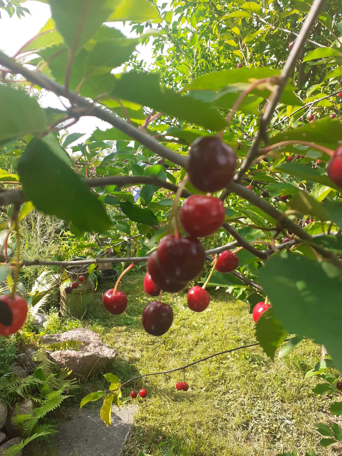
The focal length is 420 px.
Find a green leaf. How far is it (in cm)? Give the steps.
Position in the image: (167, 100)
Opposite edges: (117, 80), (225, 124)
Size in the image = √((225 - 117)² + (124 - 80)²) = 117 px
Real size ≈ 4.5 cm
Depth = focal length · real size / size in the image = 420 · 4.5 / 117 = 16.2 cm
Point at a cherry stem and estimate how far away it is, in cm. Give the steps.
Position in the image: (299, 142)
Opposite edges: (262, 148), (334, 150)
Size in the image = √((334 - 262)² + (150 - 148)²) = 72 px
Real size ≈ 2.9 cm
Depth = focal length · real size / size in the image = 420 · 2.9 / 72 = 16.9 cm
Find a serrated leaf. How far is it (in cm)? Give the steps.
Position in the image: (59, 186)
Opposite edges: (25, 149), (100, 231)
Size in the image = √((100 - 25)² + (231 - 149)²) = 111 px
Real size ≈ 4.4 cm
Depth = focal length · real size / size in the image = 420 · 4.4 / 111 = 16.6 cm
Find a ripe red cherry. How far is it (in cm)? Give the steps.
Position in the image: (211, 164)
Opposite edges: (210, 136), (211, 191)
Size in the image = √((211 - 210)² + (191 - 136)²) = 55 px
Real size ≈ 2.0 cm
Depth = focal length · real size / size in the image = 420 · 2.0 / 55 = 15.3 cm
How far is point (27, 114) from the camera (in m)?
0.154
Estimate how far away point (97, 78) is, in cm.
18.2
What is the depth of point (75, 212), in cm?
16.9
